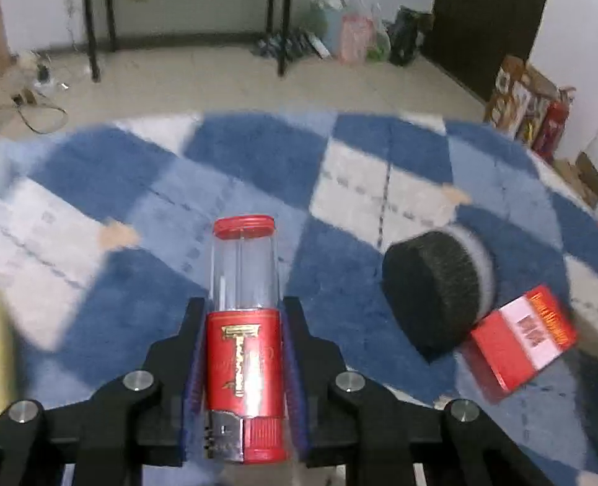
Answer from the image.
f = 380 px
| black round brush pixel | (x=437, y=294) |
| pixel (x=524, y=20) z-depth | 1354 mm. |
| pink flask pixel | No pink flask visible. |
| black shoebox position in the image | Black shoebox not visible. |
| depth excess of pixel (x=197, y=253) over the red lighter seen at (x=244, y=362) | 160 mm. |
